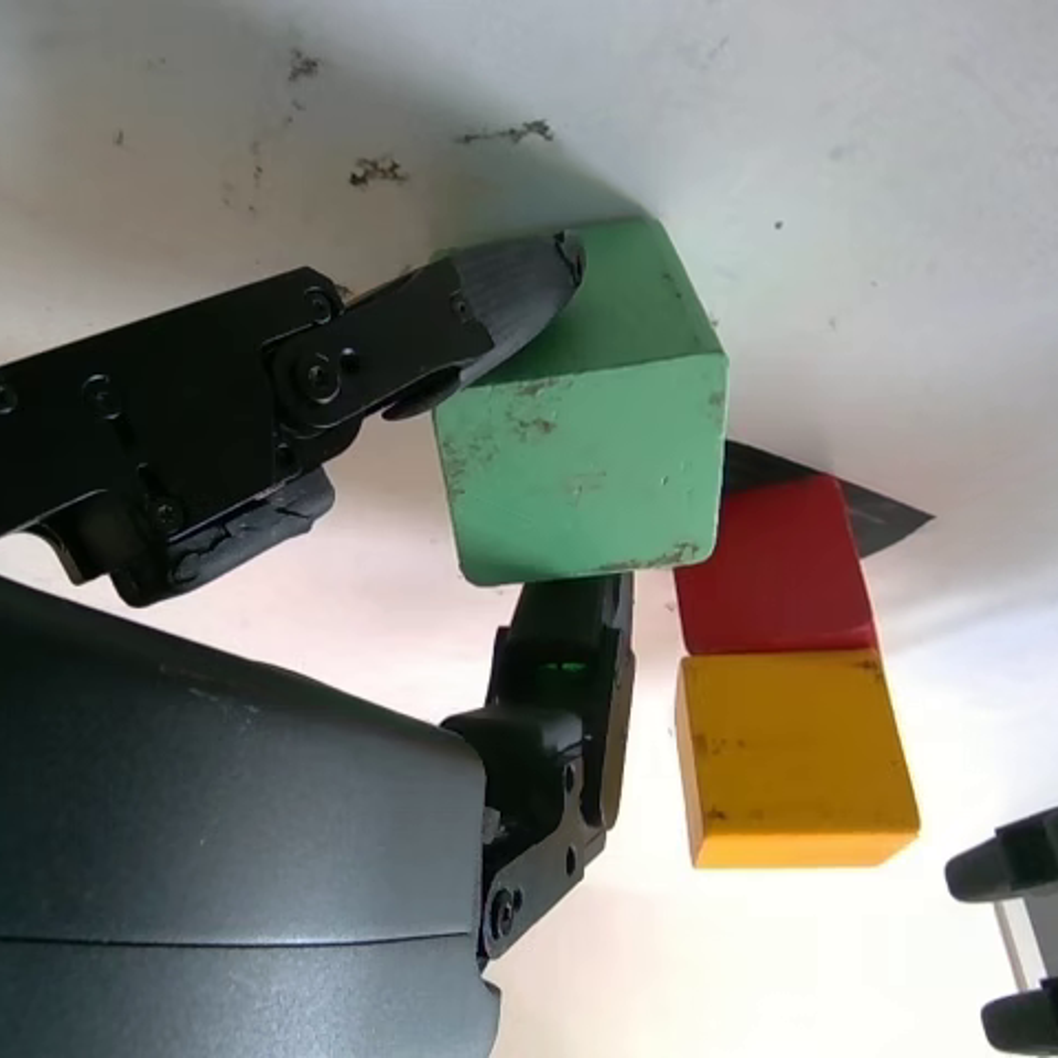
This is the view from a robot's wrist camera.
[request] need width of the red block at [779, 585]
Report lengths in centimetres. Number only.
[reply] 4.5
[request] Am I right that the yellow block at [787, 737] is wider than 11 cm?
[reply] Nope
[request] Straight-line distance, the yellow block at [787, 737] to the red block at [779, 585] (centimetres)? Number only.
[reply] 3.9
